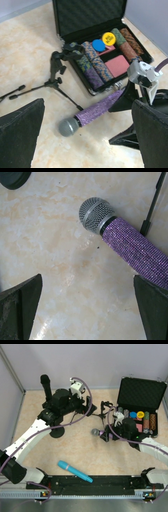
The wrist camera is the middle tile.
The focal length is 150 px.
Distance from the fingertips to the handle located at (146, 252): 81 mm.
